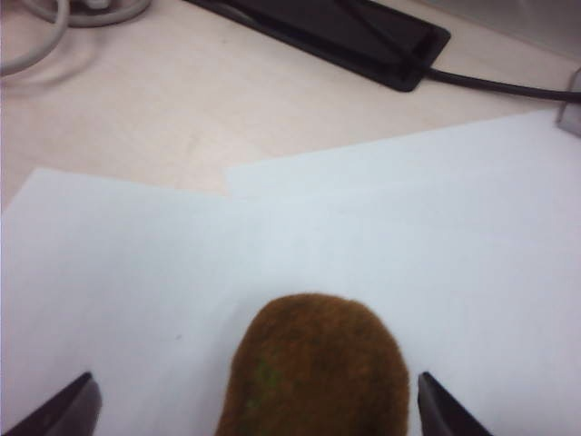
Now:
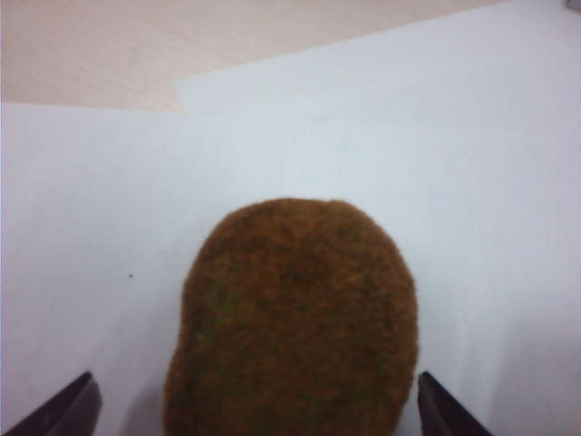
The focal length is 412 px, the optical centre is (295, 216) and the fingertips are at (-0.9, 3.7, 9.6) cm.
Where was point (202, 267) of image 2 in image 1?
[252, 347]
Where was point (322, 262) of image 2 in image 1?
[343, 354]
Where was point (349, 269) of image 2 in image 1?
[362, 362]
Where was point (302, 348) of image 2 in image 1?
[325, 423]
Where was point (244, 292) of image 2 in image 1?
[285, 372]
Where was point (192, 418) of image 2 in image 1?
out of view
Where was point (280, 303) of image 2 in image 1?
[310, 385]
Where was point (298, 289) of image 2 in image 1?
[324, 375]
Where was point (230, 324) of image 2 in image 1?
[273, 398]
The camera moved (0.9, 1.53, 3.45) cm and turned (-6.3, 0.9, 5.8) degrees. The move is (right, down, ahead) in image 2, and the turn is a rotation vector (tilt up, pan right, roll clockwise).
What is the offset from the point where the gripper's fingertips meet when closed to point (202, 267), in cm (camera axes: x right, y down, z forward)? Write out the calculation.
In image 1: (252, 347)
Lens distortion: small
With the camera's turn undone = (252, 347) rotated by (6.3, -0.9, -5.8) degrees = (258, 303)
Shift in x = 258 - 202 = 56 px
Pixels from centre = 258 - 295 = -37 px
Depth = (focal length × move right - pixels from centre × move ahead) / shift = (412 × 0.9 - (-37) × 3.45) / 56 = (370.8 - (-127.65)) / 56 = 498.45 / 56 = 8.9 cm
Right of the camera = (x - centre x) × depth / focal length = (202 - 295) × 8.9 / 412 = -2.0 cm
Down from the camera = (y - centre y) × depth / focal length = (267 - 216) × 8.9 / 412 = 1.1 cm
From the fingertips = (right, down, depth) - fingertips = (-2.0, 1.1, 8.9) - (-0.9, 3.7, 9.6) = (-1.1, -2.6, -0.7) cm
If I closed now, would that point be between the fingertips? no
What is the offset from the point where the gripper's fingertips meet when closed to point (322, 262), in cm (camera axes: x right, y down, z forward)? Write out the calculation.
In image 1: (343, 354)
Lens distortion: small
With the camera's turn undone = (343, 354) rotated by (6.3, -0.9, -5.8) degrees = (346, 300)
Shift in y = 300 - 262 = 38 px
Pixels from centre = 300 - 216 = 84 px
Depth = (focal length × move down - pixels from centre × move ahead) / shift = (412 × 1.53 - 84 × 3.45) / 38 = (630.36 - 289.8) / 38 = 340.56 / 38 = 9.0 cm
Right of the camera = (x - centre x) × depth / focal length = (322 - 295) × 9.0 / 412 = 0.6 cm
Down from the camera = (y - centre y) × depth / focal length = (262 - 216) × 9.0 / 412 = 1.0 cm
From the fingertips = (right, down, depth) - fingertips = (0.6, 1.0, 9.0) - (-0.9, 3.7, 9.6) = (1.5, -2.7, -0.6) cm
If I closed now, would that point be between the fingertips? no
